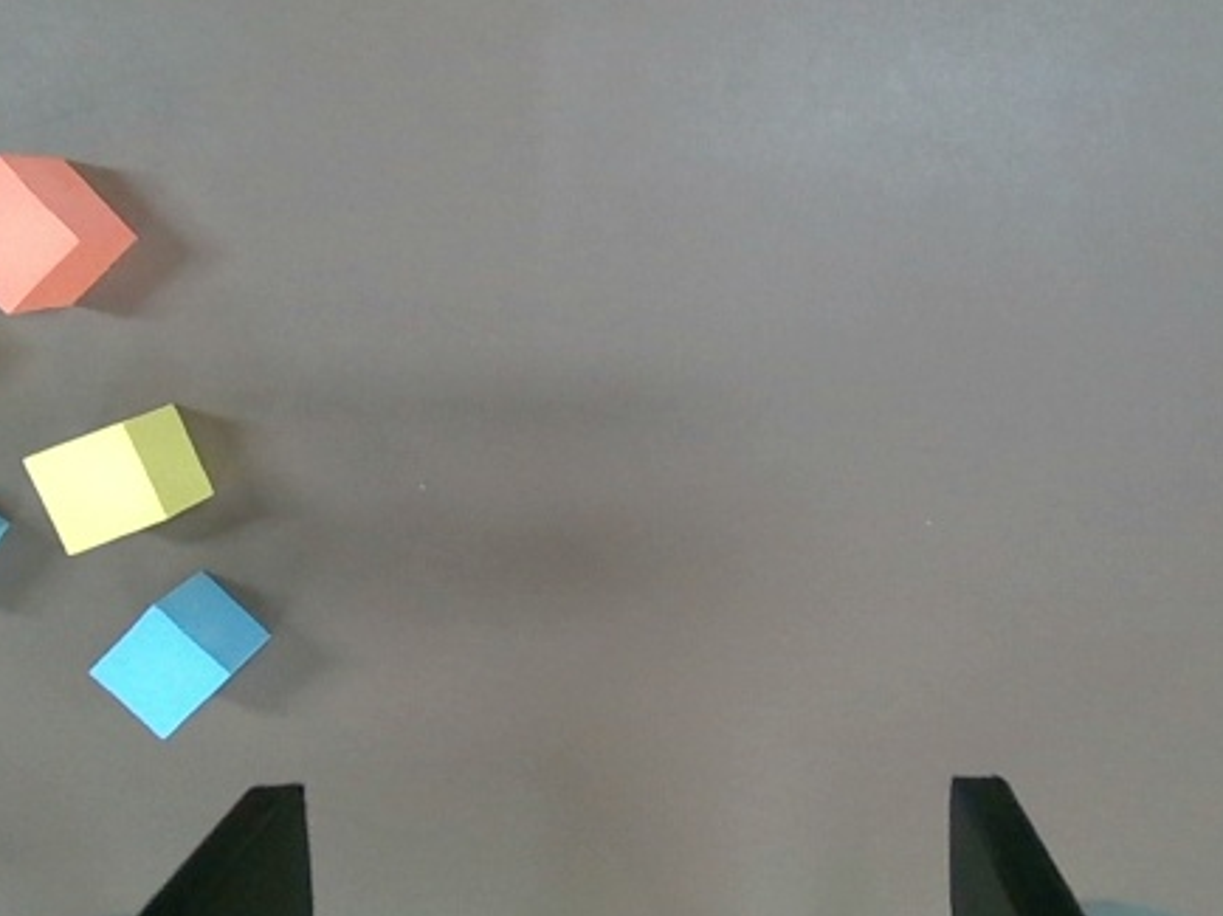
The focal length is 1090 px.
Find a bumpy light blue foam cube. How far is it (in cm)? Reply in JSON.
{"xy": [198, 635], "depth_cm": 62.7}
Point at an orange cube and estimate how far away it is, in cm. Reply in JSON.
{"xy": [29, 229], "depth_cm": 58.1}
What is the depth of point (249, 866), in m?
0.129
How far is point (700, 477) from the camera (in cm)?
65.6
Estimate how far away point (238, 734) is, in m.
0.696
